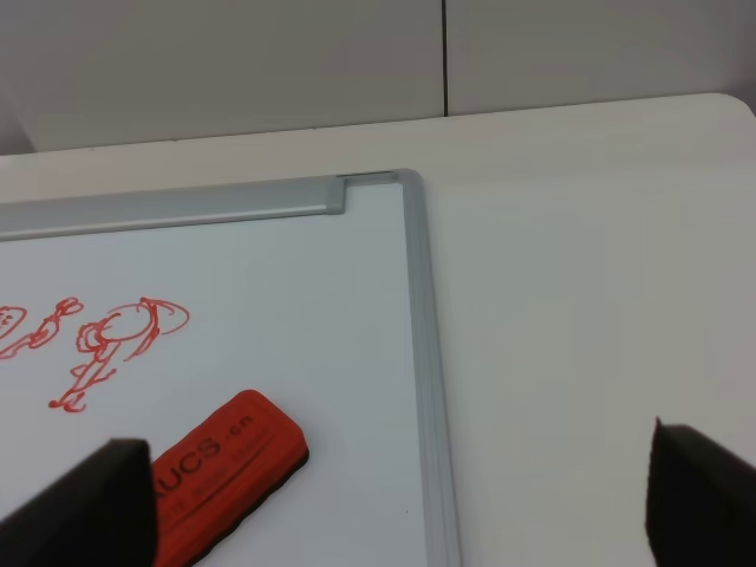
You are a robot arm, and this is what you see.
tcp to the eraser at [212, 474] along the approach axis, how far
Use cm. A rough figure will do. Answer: 24 cm along the approach axis.
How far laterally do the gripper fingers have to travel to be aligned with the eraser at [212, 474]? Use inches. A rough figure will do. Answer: 4 in to the left.
